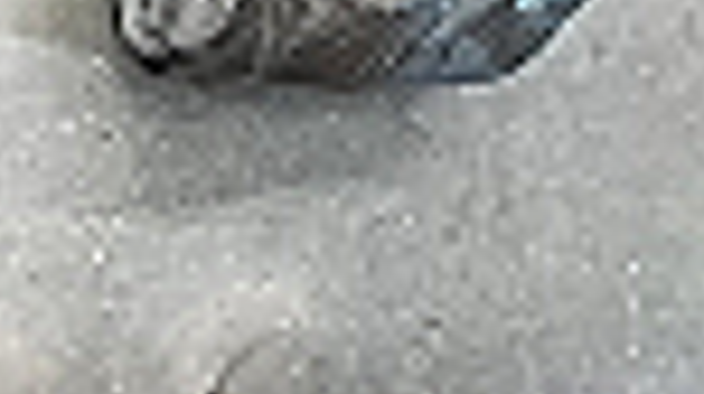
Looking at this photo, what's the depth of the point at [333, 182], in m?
~0.683 m
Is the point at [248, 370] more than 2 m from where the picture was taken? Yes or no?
No
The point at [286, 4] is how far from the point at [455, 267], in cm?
~34.1 cm
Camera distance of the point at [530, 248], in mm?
~780 mm
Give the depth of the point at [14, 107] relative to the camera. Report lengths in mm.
~565 mm
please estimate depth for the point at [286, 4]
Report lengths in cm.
~46.0 cm
